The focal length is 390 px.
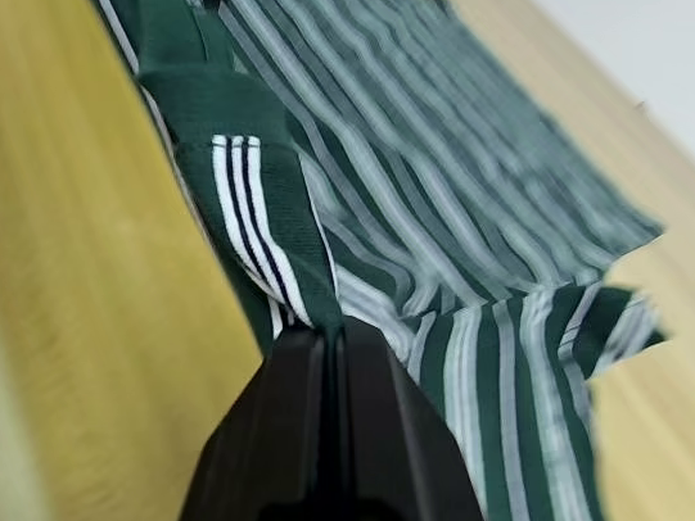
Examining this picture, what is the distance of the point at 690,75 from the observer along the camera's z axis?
2.062 ft

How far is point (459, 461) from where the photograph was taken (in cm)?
5.9

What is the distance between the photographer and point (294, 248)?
123mm

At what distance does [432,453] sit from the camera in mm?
59

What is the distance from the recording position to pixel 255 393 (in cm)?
6.6

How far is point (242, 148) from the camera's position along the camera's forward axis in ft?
0.476

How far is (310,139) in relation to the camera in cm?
18.9

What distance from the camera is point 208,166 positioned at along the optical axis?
13.4 centimetres
